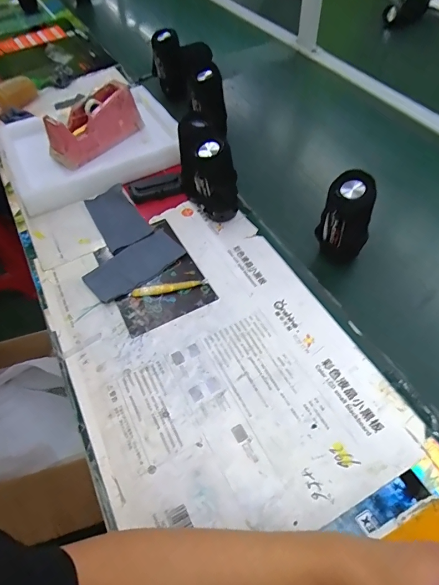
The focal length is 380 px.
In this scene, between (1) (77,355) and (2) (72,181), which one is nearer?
(1) (77,355)

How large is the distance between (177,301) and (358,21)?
1259mm

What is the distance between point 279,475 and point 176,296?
29.8 centimetres

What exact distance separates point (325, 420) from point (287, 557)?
17.4cm

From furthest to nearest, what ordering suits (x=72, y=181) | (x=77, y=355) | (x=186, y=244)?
(x=72, y=181) → (x=186, y=244) → (x=77, y=355)

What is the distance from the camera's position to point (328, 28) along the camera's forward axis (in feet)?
4.124

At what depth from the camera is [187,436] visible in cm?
46.4

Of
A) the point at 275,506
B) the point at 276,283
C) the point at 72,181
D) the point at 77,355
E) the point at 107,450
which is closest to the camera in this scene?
the point at 275,506

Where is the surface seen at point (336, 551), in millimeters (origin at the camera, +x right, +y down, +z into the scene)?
(100, 223, 323)

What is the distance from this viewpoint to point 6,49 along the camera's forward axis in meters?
1.339

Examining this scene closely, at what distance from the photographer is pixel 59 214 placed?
2.425 feet

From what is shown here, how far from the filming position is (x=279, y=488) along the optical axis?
1.403 ft

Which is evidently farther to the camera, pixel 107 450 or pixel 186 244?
pixel 186 244

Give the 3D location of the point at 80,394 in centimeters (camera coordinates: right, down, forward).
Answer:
(-18.8, 13.8, 50.7)

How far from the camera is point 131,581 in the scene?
323mm

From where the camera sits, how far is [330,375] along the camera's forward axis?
0.505 meters

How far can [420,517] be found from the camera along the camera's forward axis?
39.8 centimetres

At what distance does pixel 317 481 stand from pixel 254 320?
0.227m

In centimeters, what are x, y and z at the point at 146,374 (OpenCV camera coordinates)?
(-10.1, 11.4, 52.1)

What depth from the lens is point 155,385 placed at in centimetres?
51.0

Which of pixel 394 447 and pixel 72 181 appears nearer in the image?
pixel 394 447

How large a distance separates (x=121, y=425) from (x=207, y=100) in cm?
65.3

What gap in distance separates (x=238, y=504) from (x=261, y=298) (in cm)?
28.4
